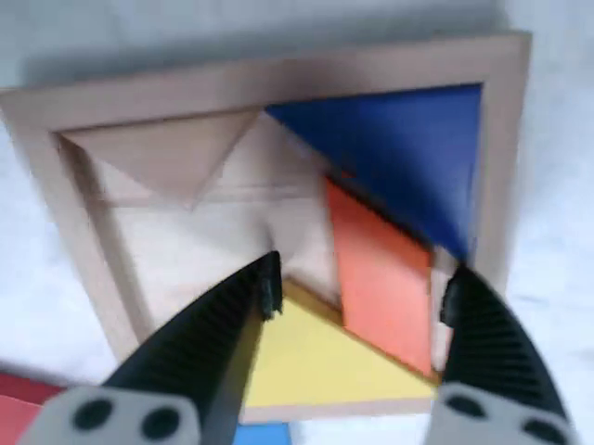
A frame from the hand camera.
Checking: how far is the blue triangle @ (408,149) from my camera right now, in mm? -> Close to 98 millimetres.
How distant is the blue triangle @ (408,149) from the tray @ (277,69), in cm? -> Just about 3.5 centimetres.
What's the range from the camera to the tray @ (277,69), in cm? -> The depth is 8.9 centimetres.
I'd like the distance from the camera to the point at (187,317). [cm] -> It's roughly 9.7 centimetres from the lens.
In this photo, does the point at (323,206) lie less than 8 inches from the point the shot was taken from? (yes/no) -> Yes
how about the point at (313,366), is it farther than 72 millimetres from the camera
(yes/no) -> Yes
